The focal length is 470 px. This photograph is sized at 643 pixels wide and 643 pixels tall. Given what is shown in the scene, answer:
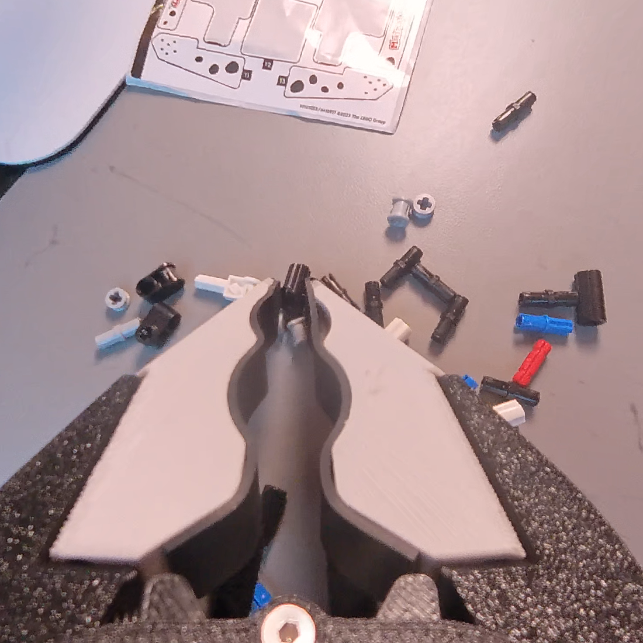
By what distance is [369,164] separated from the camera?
170mm

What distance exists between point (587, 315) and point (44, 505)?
0.476ft

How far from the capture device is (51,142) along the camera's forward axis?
0.586 feet

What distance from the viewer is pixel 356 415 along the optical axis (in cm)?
8.7

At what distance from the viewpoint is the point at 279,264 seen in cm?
16.2

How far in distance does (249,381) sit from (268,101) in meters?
0.12

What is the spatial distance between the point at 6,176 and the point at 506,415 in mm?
200

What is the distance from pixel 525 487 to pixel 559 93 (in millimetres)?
151

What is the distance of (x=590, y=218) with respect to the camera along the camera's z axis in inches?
6.22

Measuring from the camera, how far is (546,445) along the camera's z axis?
141 mm

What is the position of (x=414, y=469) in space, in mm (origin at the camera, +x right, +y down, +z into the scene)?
(15, 24, 77)

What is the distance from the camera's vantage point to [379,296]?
0.499 ft

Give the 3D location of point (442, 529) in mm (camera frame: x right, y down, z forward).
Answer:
(17, 30, 67)

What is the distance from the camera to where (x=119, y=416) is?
0.278 ft

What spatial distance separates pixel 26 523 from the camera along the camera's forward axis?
6.5 centimetres

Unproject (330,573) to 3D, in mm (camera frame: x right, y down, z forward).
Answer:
(2, 73, 135)
